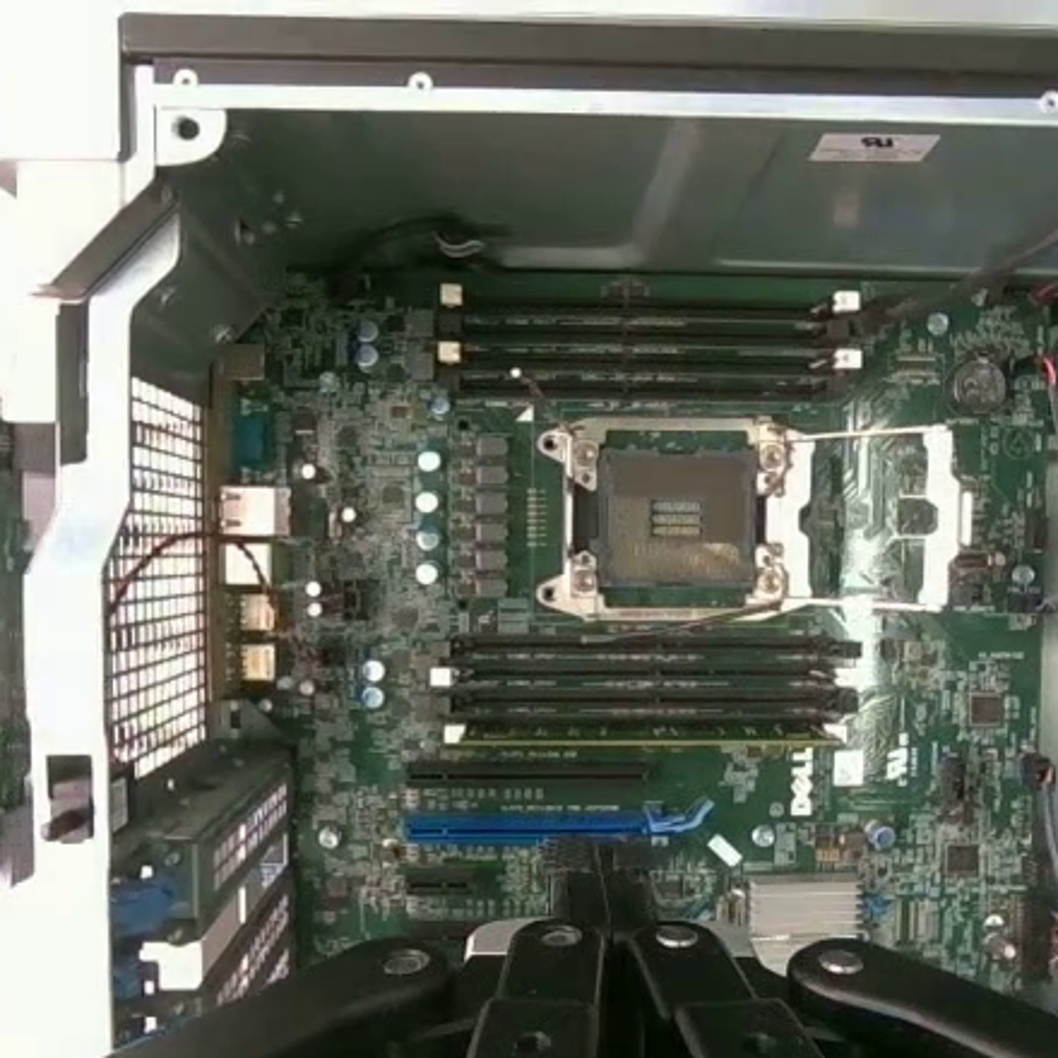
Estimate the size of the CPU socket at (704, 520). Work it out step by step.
True size ≈ 8.5 cm
Endpoints: (566, 520), (799, 520)
Apparent size = 799 − 566 = 233 px
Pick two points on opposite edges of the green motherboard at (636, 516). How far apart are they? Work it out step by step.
True size ≈ 21.4 cm
Endpoints: (628, 849), (643, 277)
Apparent size = √((643 − 628)² + (849 − 277)²) = 572 px
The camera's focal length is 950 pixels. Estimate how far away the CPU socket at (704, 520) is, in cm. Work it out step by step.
Distance from the camera = focal length × true size / apparent size = 950 × 8.5 / 233 = 34.7 cm
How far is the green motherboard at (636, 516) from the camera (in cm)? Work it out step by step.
Distance from the camera = focal length × true size / apparent size = 950 × 21.4 / 572 = 35.5 cm
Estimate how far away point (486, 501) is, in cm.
34.7
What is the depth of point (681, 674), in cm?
35.5
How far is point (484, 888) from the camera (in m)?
0.359
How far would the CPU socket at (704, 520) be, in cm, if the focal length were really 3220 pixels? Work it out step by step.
Distance from the camera = focal length × true size / apparent size = 3220 × 8.5 / 233 = 117.5 cm
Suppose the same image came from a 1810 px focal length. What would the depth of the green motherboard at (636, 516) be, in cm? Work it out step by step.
Distance from the camera = focal length × true size / apparent size = 1810 × 21.4 / 572 = 67.7 cm
